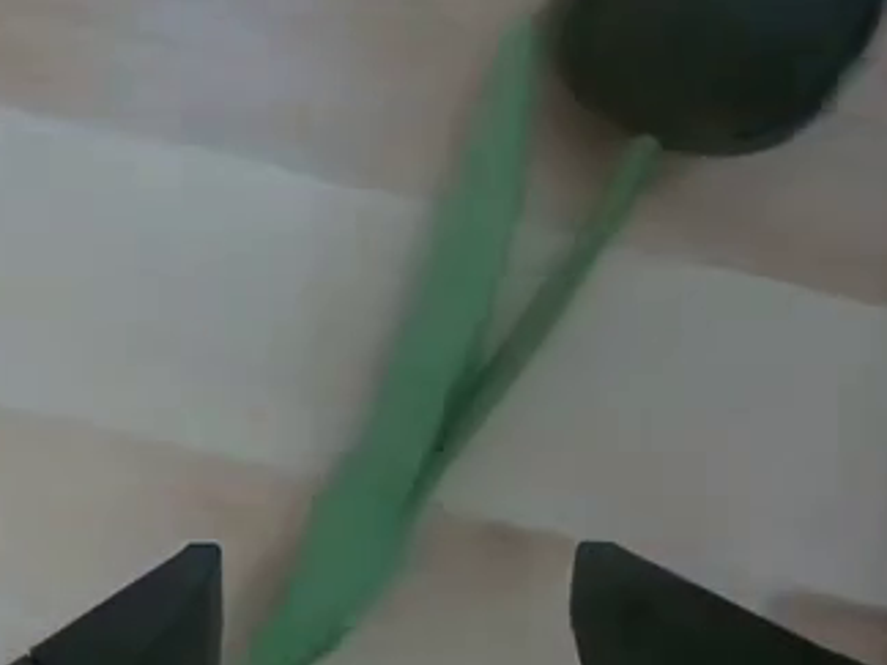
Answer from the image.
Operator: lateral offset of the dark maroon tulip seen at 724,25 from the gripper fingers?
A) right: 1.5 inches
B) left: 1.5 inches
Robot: A) right: 1.5 inches
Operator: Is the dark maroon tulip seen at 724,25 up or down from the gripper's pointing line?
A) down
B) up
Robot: B) up
